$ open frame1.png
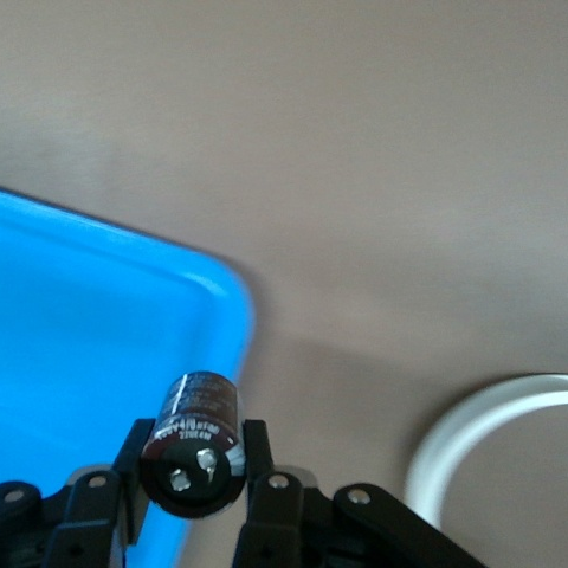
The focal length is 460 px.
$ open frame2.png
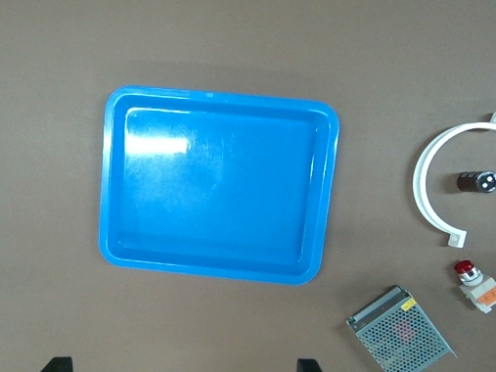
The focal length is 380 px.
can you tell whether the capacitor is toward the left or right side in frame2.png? right
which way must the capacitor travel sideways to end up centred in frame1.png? right
